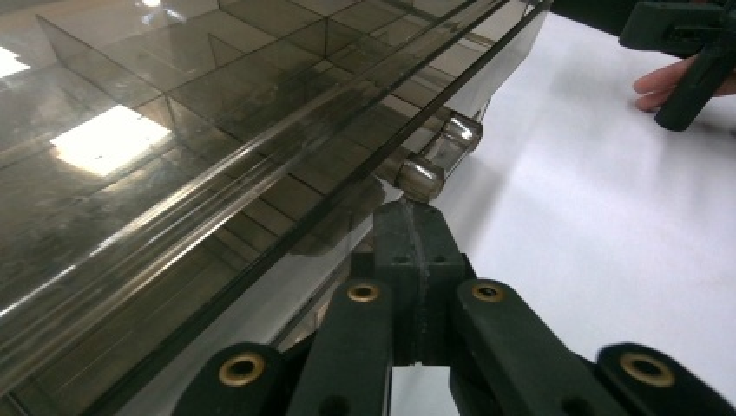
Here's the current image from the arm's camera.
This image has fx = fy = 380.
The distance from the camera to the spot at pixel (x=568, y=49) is 0.358 metres.
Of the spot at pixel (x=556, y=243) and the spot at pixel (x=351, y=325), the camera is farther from the spot at pixel (x=556, y=243).
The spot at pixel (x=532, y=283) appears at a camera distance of 0.186 metres.
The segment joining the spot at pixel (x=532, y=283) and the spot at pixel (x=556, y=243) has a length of 0.034 metres.
